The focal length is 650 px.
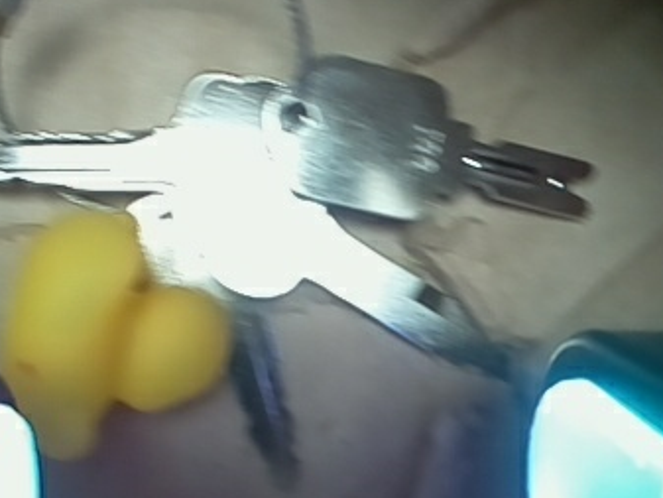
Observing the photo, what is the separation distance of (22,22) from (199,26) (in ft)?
0.100

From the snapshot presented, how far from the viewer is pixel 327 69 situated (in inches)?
3.87

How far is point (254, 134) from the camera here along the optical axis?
0.099m

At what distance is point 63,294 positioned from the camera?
78 mm

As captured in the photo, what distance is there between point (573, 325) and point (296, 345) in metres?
0.044

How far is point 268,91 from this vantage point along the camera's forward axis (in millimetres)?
100

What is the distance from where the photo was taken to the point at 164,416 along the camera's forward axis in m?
0.102

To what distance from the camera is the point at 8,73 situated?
0.330 ft

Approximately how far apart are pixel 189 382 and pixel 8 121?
51 millimetres

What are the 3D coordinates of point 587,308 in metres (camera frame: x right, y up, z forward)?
(0.040, -0.009, 0.108)

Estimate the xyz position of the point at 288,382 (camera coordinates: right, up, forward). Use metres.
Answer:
(-0.007, -0.021, 0.104)

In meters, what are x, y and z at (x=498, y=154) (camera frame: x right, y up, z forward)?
(0.027, 0.015, 0.105)

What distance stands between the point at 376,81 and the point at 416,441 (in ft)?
0.184

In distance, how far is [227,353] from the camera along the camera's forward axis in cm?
9.5

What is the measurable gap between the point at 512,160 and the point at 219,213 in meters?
0.047

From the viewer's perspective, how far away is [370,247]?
10.3cm

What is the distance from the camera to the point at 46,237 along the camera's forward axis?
0.081 meters

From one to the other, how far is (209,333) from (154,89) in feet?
0.138
